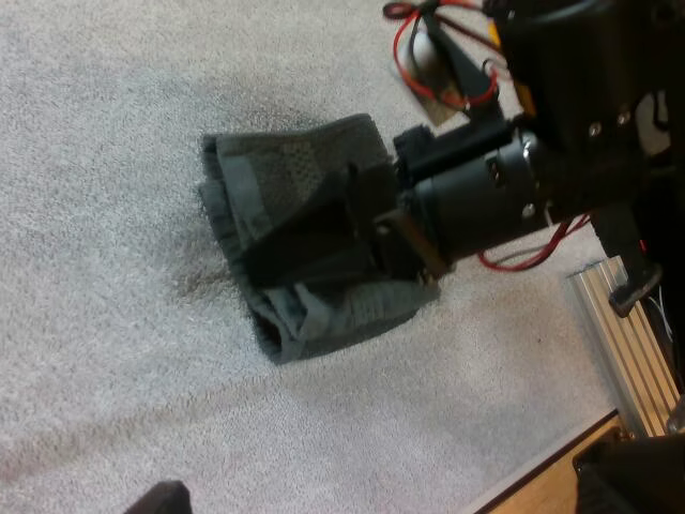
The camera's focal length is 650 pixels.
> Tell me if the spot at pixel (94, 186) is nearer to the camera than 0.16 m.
Nope.
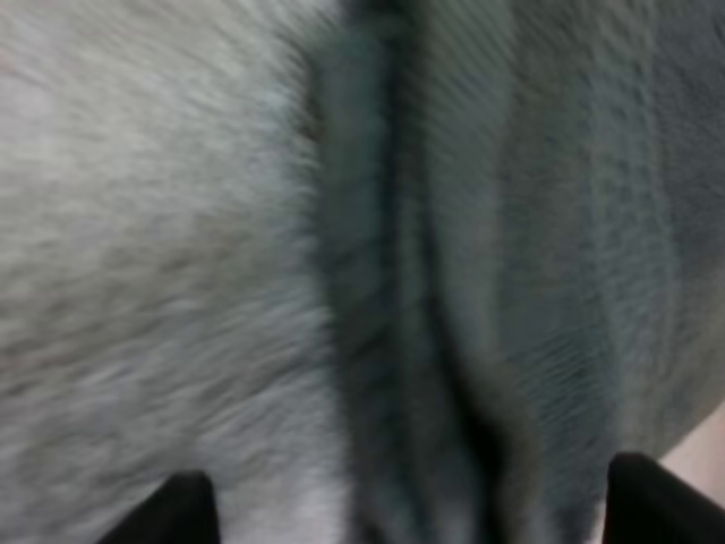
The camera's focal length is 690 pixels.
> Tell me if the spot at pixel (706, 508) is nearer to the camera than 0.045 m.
Nope.
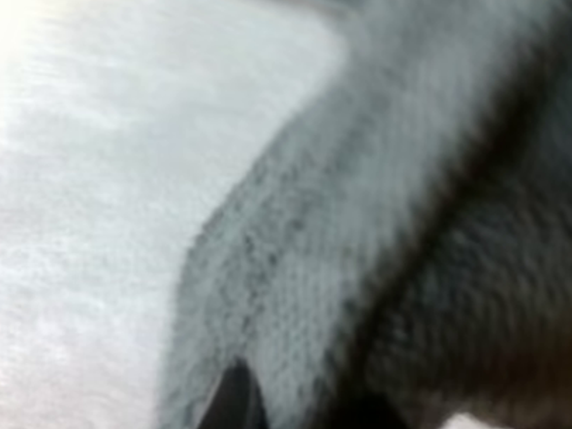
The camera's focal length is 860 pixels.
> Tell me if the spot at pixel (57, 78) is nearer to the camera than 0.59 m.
Yep.
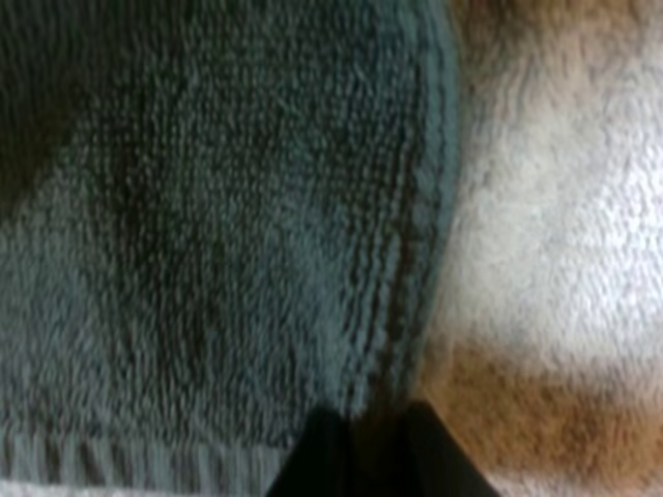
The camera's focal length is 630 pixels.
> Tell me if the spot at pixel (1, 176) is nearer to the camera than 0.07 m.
Nope.
